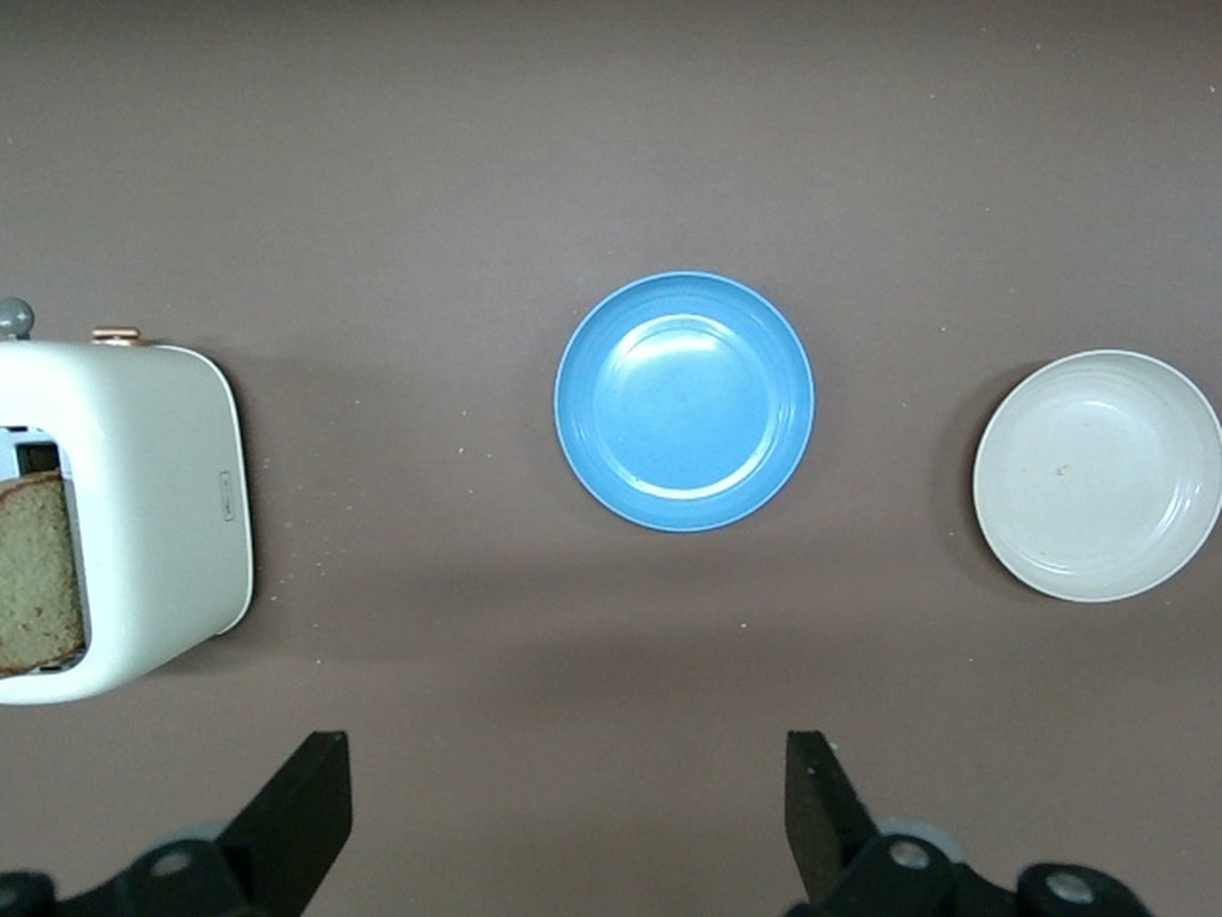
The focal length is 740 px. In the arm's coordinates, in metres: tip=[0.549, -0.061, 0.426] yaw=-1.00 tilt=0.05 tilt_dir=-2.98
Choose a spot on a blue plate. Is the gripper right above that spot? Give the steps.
Blue plate: at (684, 383)
Spot straight below the gripper: (614, 475)
Gap right in the image ≈ 0.057 m
Gap up in the image ≈ 0.072 m
Image right, in the arm's axes = (cos(yaw), sin(yaw)) = (cos(-1.00), sin(-1.00)) = (0.540, -0.841)
Image up, in the arm's axes = (-sin(yaw), cos(yaw)) = (0.841, 0.540)
Move = gap right × image right + gap up × image up = 0.057 × (0.540, -0.841) + 0.072 × (0.841, 0.540) = (0.091, -0.009) m
Target = tip + move = (0.549, -0.061) + (0.091, -0.009) = (0.640, -0.070) m
Length of the move = √(0.091² + (-0.009)²) = 0.091 m
Lined up (within 0.02 m)? 0.091 ≥ 0.02, so no
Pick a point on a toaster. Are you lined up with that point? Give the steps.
Toaster: at (134, 419)
Spot straight below the gripper: (614, 475)
Gap right in the image ≈ -0.296 m
Gap up in the image ≈ 0.058 m
Image right, in the arm's axes = (cos(yaw), sin(yaw)) = (cos(-1.00), sin(-1.00)) = (0.540, -0.841)
Image up, in the arm's axes = (-sin(yaw), cos(yaw)) = (0.841, 0.540)
Move = gap right × image right + gap up × image up = -0.296 × (0.540, -0.841) + 0.058 × (0.841, 0.540) = (-0.111, 0.280) m
Target = tip + move = (0.549, -0.061) + (-0.111, 0.280) = (0.438, 0.219) m
Length of the move = √((-0.111)² + 0.280²) = 0.301 m
Lined up (within 0.02 m)? 0.301 ≥ 0.02, so no
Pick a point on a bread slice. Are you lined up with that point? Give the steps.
Bread slice: at (41, 597)
Spot straight below the gripper: (614, 475)
Gap right in the image ≈ -0.331 m
Gap up in the image ≈ -0.042 m
Image right, in the arm's axes = (cos(yaw), sin(yaw)) = (cos(-1.00), sin(-1.00)) = (0.540, -0.841)
Image up, in the arm's axes = (-sin(yaw), cos(yaw)) = (0.841, 0.540)
Move = gap right × image right + gap up × image up = -0.331 × (0.540, -0.841) + (-0.042) × (0.841, 0.540) = (-0.214, 0.256) m
Target = tip + move = (0.549, -0.061) + (-0.214, 0.256) = (0.335, 0.195) m
Length of the move = √((-0.214)² + 0.256²) = 0.334 m
Lined up (within 0.02 m)? 0.334 ≥ 0.02, so no
